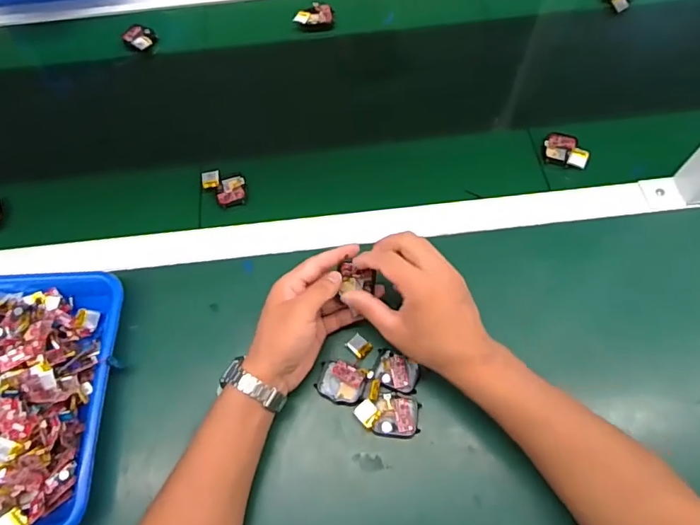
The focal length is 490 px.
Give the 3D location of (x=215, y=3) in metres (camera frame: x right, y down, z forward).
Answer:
(-0.197, -0.378, 0.722)

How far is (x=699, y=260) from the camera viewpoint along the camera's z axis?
1.687ft

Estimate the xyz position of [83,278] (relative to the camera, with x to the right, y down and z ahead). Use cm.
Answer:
(-28.0, 1.7, 51.8)

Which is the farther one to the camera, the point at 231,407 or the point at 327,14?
the point at 327,14

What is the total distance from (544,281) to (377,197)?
0.218 metres

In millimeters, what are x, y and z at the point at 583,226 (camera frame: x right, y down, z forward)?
(262, -40, 552)

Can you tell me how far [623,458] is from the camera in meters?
0.372

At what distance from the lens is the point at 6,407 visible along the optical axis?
43.7 cm

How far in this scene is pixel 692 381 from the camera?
469mm

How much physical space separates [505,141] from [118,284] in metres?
0.472

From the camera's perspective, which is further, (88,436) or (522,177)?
(522,177)

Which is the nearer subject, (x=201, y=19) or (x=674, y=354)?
(x=674, y=354)

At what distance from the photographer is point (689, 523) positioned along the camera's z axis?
354 mm

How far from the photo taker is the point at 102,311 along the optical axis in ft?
1.662

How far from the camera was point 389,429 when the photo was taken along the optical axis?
45.2cm

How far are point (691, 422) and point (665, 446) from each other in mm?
37

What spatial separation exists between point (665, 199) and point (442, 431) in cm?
36.1

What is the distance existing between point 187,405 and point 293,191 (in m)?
0.268

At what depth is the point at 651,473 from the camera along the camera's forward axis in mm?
369

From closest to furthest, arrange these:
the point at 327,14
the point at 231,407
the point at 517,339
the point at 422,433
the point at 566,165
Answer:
1. the point at 231,407
2. the point at 422,433
3. the point at 517,339
4. the point at 566,165
5. the point at 327,14

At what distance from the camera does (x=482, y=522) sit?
16.70 inches

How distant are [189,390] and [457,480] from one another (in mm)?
274

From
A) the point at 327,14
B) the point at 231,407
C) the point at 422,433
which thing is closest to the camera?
the point at 231,407
